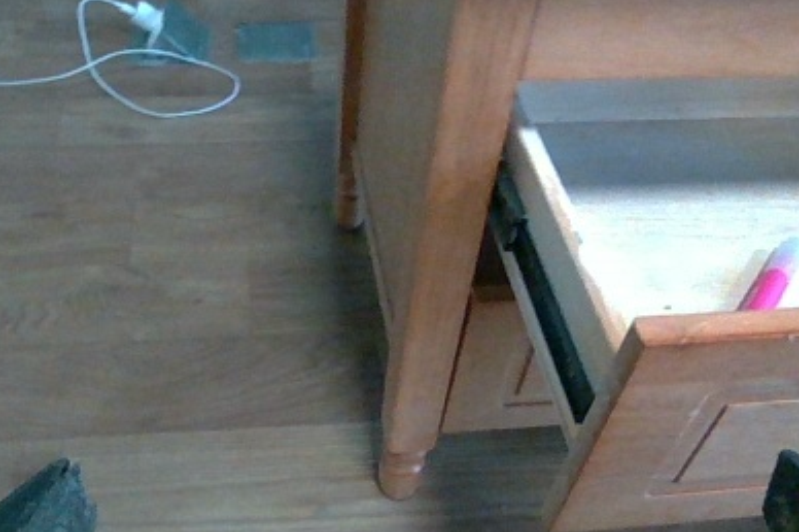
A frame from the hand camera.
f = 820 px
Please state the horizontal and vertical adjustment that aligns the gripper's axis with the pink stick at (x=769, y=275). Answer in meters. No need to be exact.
0.23 right, 0.14 down
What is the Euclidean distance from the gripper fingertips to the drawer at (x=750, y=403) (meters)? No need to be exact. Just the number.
0.27
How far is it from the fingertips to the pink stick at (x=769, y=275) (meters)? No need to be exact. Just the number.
0.43
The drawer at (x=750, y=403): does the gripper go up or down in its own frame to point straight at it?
down
